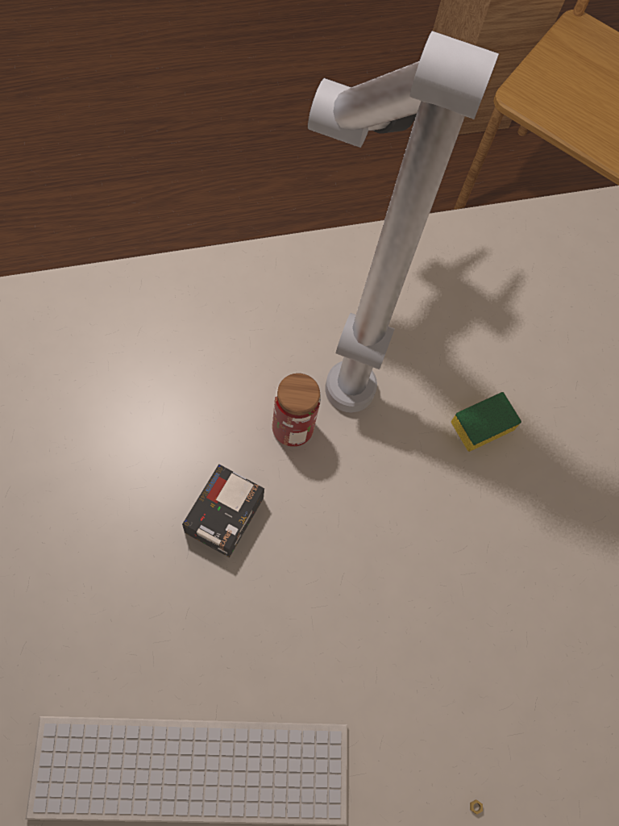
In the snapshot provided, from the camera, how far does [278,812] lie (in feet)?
3.670

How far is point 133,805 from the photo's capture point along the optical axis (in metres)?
1.110

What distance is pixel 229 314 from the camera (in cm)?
141.5

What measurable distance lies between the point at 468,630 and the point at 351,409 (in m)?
0.393

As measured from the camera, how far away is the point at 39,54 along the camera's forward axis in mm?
2547

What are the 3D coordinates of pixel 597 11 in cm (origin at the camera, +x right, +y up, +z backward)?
(99.1, 137.9, -280.9)

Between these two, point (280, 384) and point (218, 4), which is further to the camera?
point (218, 4)

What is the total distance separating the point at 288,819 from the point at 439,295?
2.884 feet

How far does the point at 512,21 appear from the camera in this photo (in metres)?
2.163

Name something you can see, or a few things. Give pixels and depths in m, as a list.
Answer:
- jar (296,409): 1.196 m
- sponge (485,421): 1.336 m

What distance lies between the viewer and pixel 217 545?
122.4 centimetres

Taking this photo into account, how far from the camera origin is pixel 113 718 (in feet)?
3.774

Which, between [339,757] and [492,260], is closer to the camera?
[339,757]

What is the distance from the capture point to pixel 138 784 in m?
1.120

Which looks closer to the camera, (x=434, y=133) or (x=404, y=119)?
(x=434, y=133)

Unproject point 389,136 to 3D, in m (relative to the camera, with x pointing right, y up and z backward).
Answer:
(0.249, 0.857, -2.537)

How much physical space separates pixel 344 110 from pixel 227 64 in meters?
1.801

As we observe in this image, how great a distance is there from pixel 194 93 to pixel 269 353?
1.478 meters
